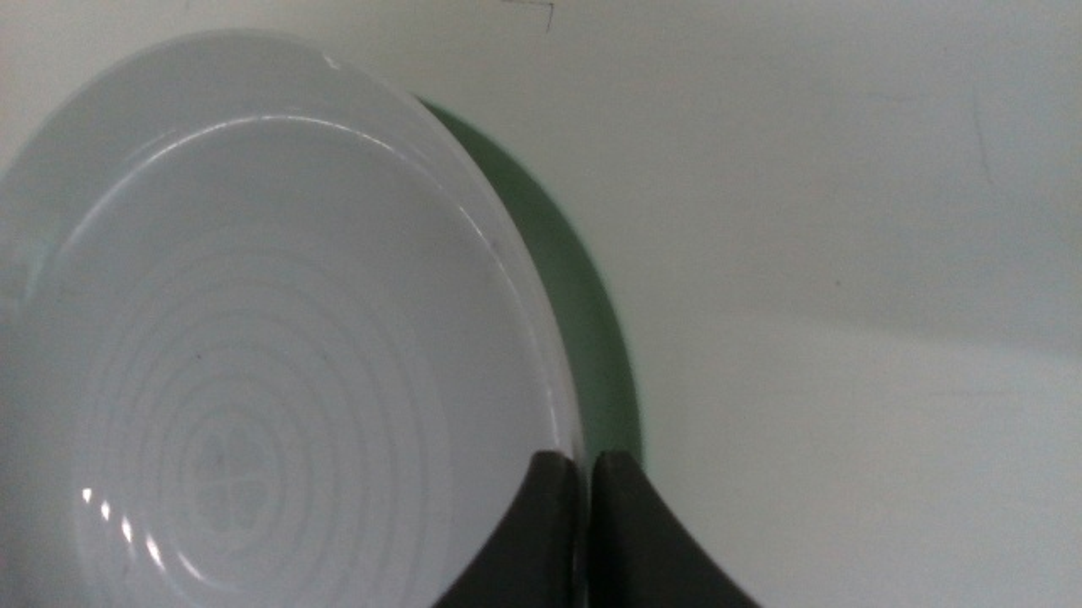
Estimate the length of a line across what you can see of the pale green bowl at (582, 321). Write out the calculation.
Actual span ≈ 8.8 cm
Edge pixels: (486, 135), (637, 456)
Span in pixels = sqrt((637 - 486)^2 + (456 - 135)^2) = 355 px
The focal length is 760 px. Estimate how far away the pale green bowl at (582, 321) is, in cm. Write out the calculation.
Distance from the camera = focal length * actual span / span in pixels = 760 * 8.8 / 355 = 18.8 cm
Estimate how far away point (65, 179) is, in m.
0.196
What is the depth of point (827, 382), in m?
0.163
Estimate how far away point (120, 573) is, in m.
0.187
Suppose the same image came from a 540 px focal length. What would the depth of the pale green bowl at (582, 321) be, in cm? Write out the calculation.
Distance from the camera = focal length * actual span / span in pixels = 540 * 8.8 / 355 = 13.4 cm
